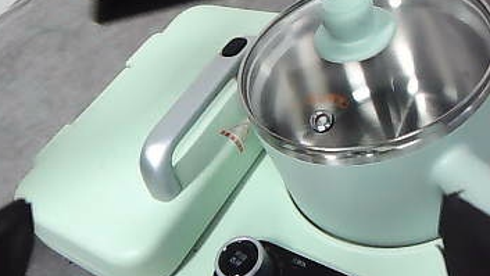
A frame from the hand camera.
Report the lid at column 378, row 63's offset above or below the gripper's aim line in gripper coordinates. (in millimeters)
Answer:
down 60
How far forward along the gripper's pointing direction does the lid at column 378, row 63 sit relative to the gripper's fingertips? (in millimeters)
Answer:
244
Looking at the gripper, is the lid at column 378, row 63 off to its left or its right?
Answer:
right
